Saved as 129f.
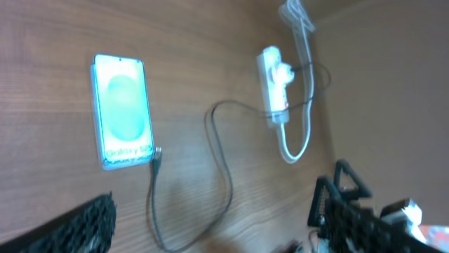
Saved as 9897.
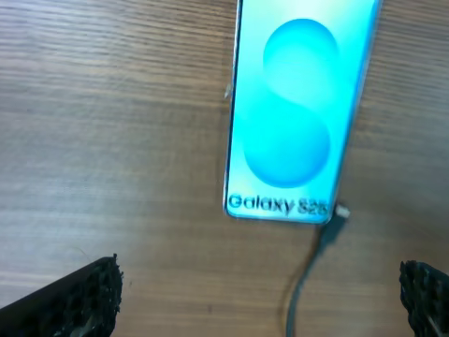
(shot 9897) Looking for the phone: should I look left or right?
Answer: right
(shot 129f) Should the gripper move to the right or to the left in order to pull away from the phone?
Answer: right
